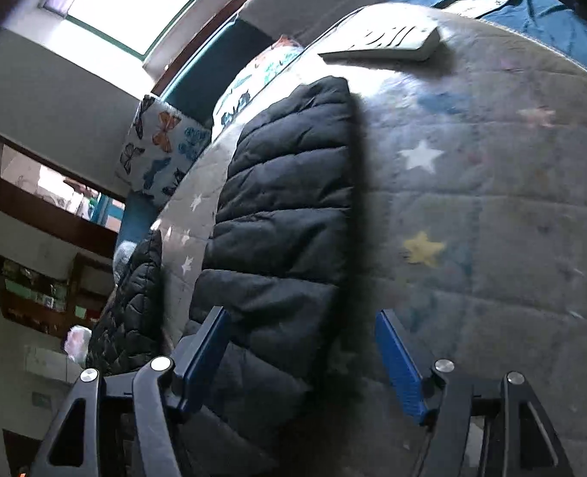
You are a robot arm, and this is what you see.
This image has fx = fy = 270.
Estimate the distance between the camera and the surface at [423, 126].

Close to 5.8 in.

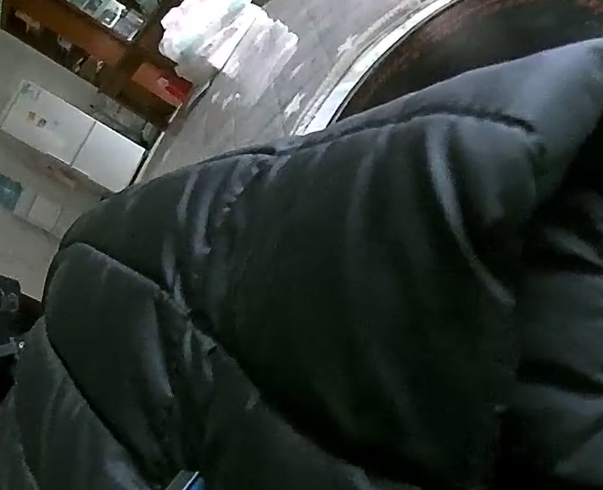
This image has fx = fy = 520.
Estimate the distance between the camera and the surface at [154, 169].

Close to 25.9 in.

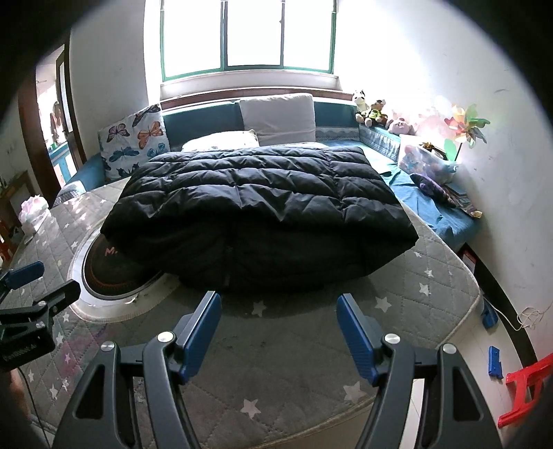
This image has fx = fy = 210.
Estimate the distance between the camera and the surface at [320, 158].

Close to 12.2 in.

